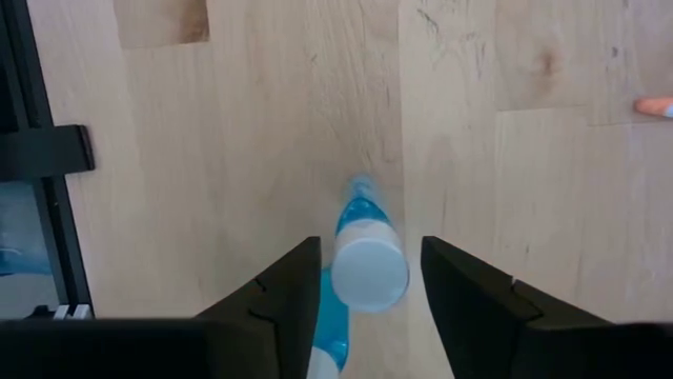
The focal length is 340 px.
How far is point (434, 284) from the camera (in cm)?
9.3
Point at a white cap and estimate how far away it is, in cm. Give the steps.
Position in the image: (370, 268)
Endpoints: (332, 265), (407, 265)
Apparent size = 407 - 332 = 75 px
True size ≈ 2.1 cm
Distance from the camera = focal length × true size / apparent size = 340 × 2.1 / 75 = 9.5 cm
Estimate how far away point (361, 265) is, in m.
0.095
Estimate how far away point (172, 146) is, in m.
0.184
